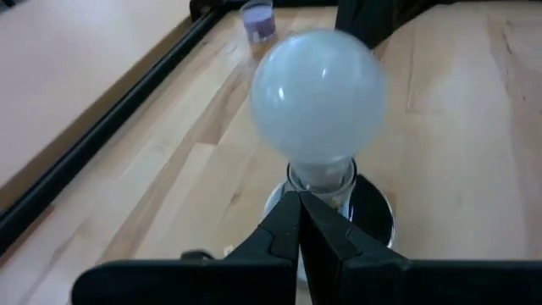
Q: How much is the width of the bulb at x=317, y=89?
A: roughly 56 mm
